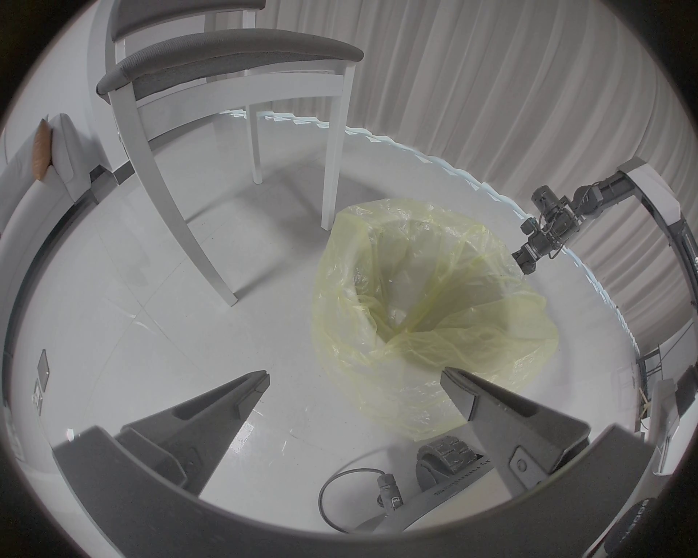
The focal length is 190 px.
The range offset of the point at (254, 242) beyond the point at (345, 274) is 30.6 cm.
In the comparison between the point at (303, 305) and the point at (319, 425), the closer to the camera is the point at (319, 425).
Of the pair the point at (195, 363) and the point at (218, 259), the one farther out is the point at (218, 259).
